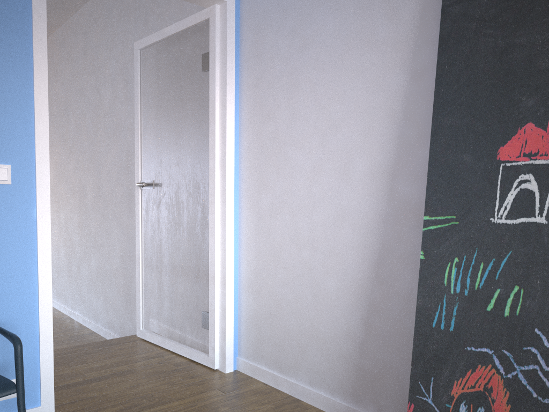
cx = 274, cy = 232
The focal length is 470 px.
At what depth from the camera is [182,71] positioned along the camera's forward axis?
2903mm

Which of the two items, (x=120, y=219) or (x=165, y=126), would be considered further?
(x=120, y=219)

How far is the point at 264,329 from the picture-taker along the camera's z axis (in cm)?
258

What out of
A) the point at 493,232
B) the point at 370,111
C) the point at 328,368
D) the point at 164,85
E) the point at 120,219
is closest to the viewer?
the point at 493,232

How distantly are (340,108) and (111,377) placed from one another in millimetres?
1888

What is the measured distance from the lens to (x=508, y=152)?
4.77 feet

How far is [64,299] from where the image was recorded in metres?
5.30

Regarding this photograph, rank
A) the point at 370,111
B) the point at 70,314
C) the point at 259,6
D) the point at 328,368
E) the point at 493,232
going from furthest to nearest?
1. the point at 70,314
2. the point at 259,6
3. the point at 328,368
4. the point at 370,111
5. the point at 493,232

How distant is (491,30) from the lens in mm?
1516

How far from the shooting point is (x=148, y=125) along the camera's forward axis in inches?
126

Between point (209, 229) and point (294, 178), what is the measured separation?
2.16ft

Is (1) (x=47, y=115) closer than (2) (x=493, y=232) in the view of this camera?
No

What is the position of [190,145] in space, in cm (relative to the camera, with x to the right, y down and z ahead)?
(-51, -52, 287)

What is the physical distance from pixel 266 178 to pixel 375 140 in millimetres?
726

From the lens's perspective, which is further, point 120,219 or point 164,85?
point 120,219

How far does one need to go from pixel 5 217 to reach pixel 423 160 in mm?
1699

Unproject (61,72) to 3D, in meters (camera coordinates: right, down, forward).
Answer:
(-2.28, -1.71, 5.09)

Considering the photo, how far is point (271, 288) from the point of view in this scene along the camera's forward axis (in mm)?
2527

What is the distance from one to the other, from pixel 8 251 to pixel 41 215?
0.20 metres

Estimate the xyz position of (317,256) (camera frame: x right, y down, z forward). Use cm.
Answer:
(20, 12, 226)

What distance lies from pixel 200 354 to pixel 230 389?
0.43m

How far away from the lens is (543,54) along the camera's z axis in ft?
4.58

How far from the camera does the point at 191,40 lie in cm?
282
